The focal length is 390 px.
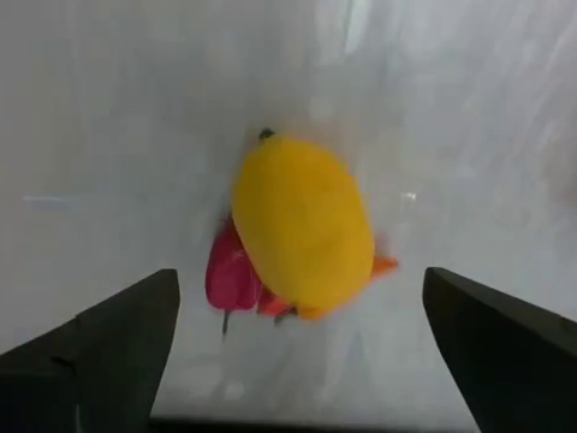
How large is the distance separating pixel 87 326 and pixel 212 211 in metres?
0.10

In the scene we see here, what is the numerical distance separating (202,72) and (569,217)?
0.16 meters

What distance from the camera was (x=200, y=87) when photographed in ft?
0.46

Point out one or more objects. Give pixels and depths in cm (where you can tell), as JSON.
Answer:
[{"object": "yellow fruit", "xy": [302, 226], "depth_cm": 11.6}, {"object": "orange stick", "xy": [381, 265]}]

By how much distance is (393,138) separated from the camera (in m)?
0.15

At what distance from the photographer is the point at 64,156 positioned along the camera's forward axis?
0.15 meters

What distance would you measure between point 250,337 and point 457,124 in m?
0.13

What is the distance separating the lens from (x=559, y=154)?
159mm

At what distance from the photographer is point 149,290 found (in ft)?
0.29

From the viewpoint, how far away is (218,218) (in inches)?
6.45

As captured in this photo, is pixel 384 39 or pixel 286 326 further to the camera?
pixel 286 326

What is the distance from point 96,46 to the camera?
13.1cm

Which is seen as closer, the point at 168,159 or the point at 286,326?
the point at 168,159

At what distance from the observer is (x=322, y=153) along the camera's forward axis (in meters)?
0.13

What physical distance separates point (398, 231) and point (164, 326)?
0.11 m

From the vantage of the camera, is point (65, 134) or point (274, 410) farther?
point (274, 410)

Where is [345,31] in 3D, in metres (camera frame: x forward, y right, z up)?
(0.134, 0.019, 0.063)

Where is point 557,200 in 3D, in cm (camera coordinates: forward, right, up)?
(16.9, 11.2, 0.7)
